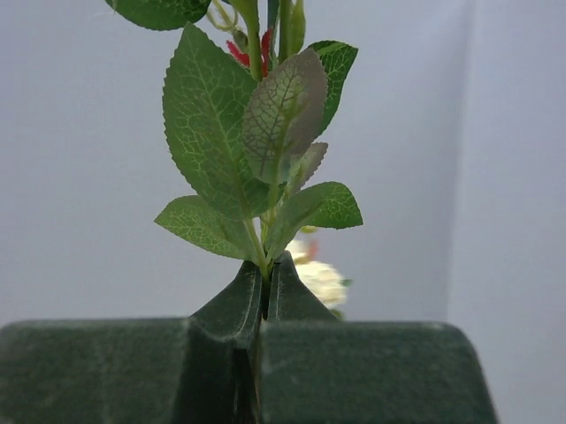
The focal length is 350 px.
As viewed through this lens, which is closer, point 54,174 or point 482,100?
point 54,174

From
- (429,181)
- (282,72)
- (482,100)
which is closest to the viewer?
(282,72)

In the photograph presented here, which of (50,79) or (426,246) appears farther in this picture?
(426,246)

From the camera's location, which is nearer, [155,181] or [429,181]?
[155,181]

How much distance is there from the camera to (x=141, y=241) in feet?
1.839

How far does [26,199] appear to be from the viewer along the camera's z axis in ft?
1.723

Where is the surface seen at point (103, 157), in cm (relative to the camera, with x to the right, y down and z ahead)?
(-28.4, -8.8, 53.6)

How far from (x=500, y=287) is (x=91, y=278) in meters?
0.648

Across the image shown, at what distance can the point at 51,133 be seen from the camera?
52.0cm

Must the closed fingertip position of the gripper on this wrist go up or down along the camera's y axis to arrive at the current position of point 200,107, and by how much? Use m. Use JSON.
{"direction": "up", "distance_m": 0.049}

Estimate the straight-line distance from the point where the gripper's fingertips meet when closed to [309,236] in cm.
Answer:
47.1

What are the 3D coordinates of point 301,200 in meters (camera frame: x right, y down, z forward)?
(0.005, -0.005, 0.120)

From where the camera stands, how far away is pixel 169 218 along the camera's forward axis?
0.122 m

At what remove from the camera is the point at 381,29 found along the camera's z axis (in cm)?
58.6

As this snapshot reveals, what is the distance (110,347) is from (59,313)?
650 millimetres

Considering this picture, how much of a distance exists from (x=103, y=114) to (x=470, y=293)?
67.4cm

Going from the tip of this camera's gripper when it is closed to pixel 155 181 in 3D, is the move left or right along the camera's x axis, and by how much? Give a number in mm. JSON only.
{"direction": "left", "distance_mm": 202}

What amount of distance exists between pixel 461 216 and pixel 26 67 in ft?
2.447

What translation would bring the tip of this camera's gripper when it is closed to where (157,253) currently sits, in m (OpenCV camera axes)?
(-0.203, 0.045, 0.419)

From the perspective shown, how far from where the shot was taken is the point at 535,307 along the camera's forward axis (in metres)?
0.474

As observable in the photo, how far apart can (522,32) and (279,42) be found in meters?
0.559

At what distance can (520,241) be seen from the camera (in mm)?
501

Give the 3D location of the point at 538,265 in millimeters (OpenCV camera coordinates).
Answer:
(347, 71, 472)

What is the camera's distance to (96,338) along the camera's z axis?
0.033 m

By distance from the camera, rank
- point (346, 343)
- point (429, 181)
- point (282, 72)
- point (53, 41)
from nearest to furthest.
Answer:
point (346, 343), point (282, 72), point (53, 41), point (429, 181)

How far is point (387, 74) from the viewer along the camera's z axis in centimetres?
59.6

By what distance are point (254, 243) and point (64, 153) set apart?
0.533m
